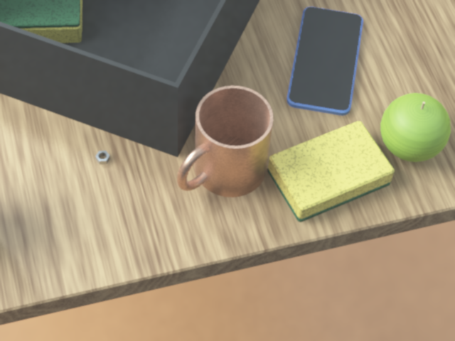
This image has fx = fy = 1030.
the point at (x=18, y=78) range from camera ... 42.5 inches
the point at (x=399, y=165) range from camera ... 42.8 inches
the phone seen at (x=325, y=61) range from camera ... 45.3 inches
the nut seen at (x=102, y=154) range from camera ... 42.4 inches
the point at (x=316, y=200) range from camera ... 40.4 inches
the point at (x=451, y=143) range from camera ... 43.5 inches
